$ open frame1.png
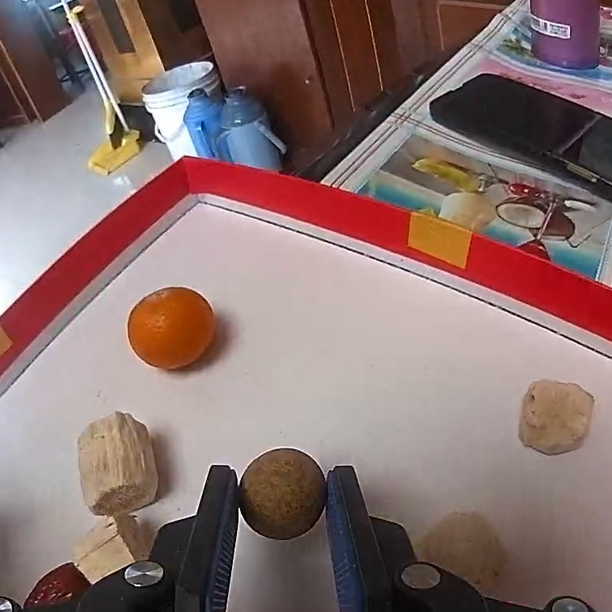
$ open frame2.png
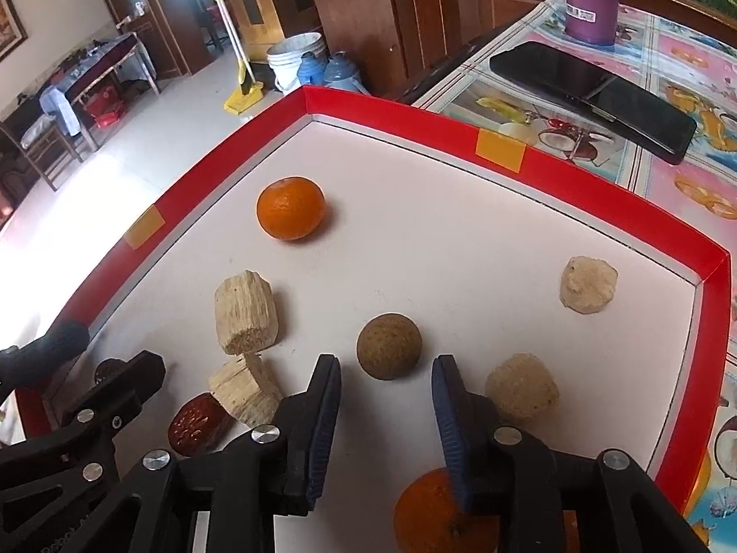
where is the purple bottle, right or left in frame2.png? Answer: Right.
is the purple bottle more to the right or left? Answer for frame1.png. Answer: Right.
